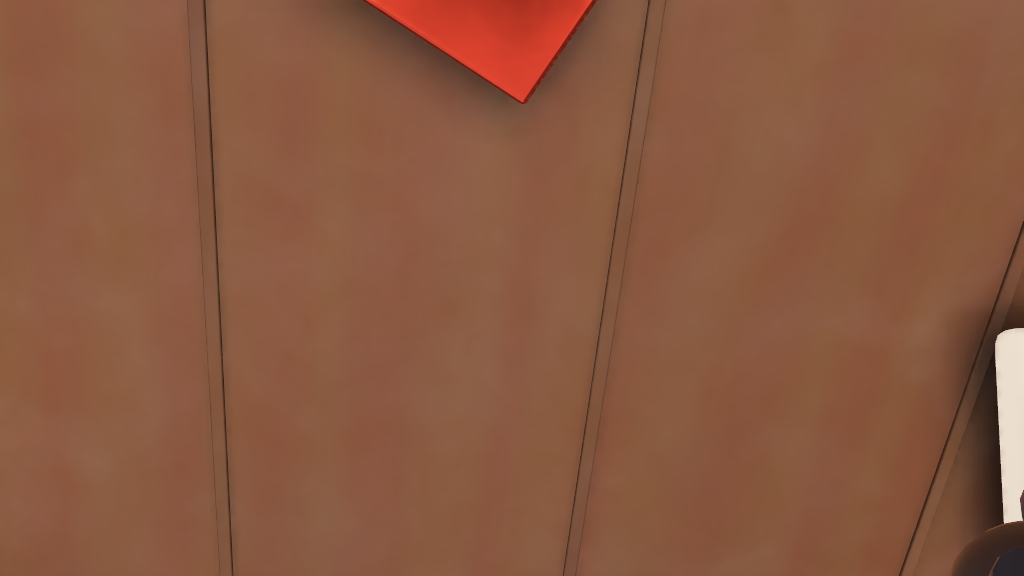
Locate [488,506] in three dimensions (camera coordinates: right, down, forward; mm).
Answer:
(-11, 98, 433)

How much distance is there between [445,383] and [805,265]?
154 mm

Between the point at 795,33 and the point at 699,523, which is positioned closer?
the point at 795,33

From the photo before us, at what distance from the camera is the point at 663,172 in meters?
0.36

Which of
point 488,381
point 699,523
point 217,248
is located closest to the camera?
point 217,248

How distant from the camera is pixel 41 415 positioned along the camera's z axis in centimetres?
40.7

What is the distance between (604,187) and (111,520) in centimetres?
26.6

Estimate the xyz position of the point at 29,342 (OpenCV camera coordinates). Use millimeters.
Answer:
(-196, 22, 391)

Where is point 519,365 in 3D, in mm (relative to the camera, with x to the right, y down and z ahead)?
(3, 32, 400)

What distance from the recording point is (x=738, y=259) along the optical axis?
0.38 metres

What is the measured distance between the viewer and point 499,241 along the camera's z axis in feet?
1.23

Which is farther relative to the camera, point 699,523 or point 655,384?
point 699,523

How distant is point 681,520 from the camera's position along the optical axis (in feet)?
1.44

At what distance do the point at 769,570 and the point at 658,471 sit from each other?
0.08m

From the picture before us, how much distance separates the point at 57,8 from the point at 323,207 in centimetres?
11.3

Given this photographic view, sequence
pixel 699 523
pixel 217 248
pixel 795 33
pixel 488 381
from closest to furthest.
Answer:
pixel 795 33
pixel 217 248
pixel 488 381
pixel 699 523

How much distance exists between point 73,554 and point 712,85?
34.8cm

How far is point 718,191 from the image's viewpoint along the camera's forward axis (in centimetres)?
36.8

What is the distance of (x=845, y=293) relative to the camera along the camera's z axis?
1.274 ft

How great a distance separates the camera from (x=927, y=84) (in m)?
0.35

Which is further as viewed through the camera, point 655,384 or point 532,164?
point 655,384

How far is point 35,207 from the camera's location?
36.5 cm

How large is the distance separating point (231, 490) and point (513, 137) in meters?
0.20
